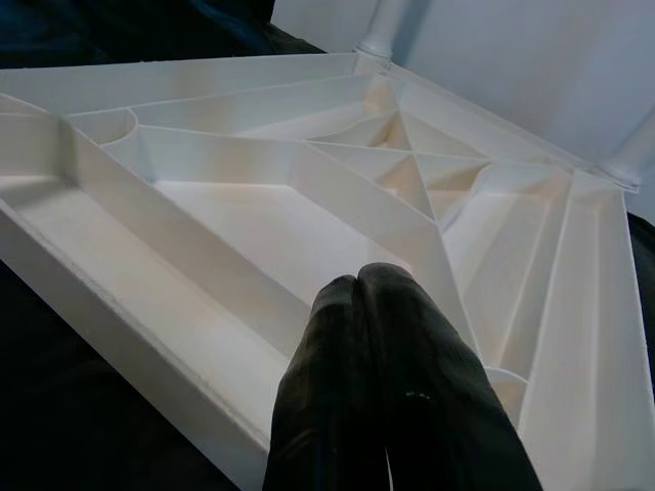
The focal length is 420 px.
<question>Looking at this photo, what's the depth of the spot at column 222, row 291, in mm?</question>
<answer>Approximately 163 millimetres.</answer>
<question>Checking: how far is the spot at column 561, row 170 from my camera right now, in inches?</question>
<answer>Approximately 14.6 inches.</answer>
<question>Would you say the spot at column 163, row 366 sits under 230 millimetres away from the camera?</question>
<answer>Yep.</answer>
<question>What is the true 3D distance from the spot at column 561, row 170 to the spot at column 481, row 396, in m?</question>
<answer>Approximately 0.371 metres.</answer>
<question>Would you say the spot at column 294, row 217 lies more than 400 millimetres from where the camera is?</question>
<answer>Nope.</answer>
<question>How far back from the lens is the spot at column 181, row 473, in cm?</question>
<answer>Approximately 12.9 centimetres.</answer>
